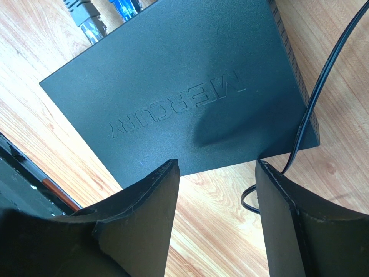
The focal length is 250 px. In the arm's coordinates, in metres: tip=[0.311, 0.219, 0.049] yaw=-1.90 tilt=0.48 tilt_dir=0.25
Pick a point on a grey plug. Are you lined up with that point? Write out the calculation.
Grey plug: at (88, 23)
Spot straight below the gripper: (219, 160)
Offset right in the picture: about -0.076 m
Offset up in the picture: about 0.078 m
Picture right, in the arm's axes = (cos(yaw), sin(yaw)) = (cos(-1.90), sin(-1.90)) = (-0.323, -0.946)
Picture up, in the arm's axes = (-sin(yaw), cos(yaw)) = (0.946, -0.323)
Move = offset right * picture right + offset up * picture up = -0.076 * (-0.323, -0.946) + 0.078 * (0.946, -0.323) = (0.098, 0.047) m
Target = tip + move = (0.311, 0.219) + (0.098, 0.047) = (0.409, 0.266) m
Length of the move = sqrt(0.098^2 + 0.047^2) = 0.109 m
Lined up (within 0.02 m)? 0.109 >= 0.02, so no
